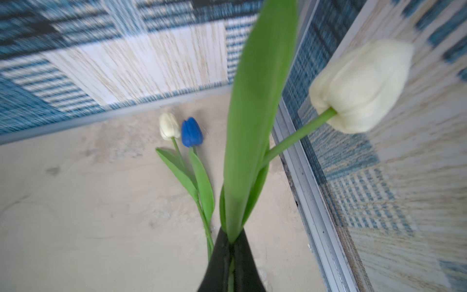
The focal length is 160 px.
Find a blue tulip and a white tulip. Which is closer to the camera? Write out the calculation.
Blue tulip: pixel (191, 132), depth ≈ 25.5 cm
White tulip: pixel (361, 85), depth ≈ 7.5 cm
Compare the depths: 7.5 < 25.5
Closer: white tulip
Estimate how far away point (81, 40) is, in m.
0.221
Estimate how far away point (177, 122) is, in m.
0.278
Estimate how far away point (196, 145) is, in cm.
26.7
